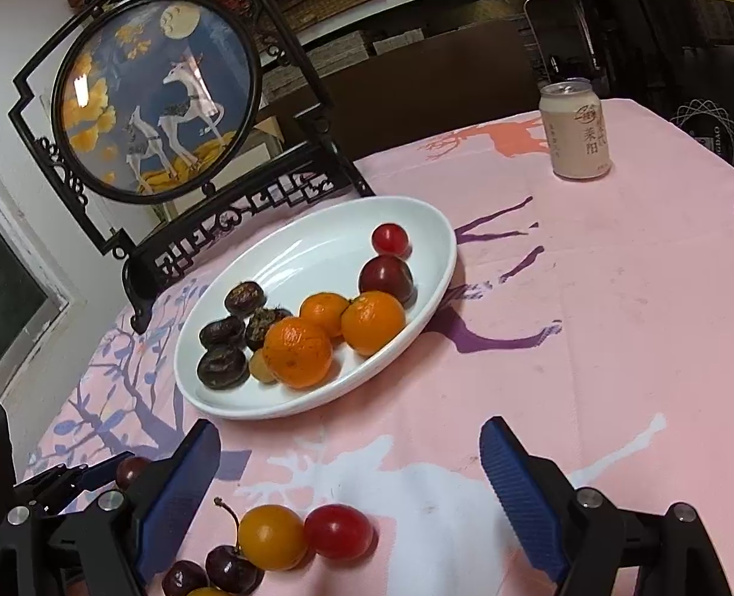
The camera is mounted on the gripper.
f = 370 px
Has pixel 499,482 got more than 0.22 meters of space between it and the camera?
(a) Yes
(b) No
b
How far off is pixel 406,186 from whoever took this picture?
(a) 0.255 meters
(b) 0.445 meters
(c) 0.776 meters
b
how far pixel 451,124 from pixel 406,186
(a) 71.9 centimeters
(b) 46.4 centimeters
a
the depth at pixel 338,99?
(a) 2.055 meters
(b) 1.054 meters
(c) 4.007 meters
b
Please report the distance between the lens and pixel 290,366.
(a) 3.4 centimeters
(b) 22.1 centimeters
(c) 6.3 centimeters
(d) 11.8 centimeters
b
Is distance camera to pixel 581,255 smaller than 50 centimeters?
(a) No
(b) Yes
b
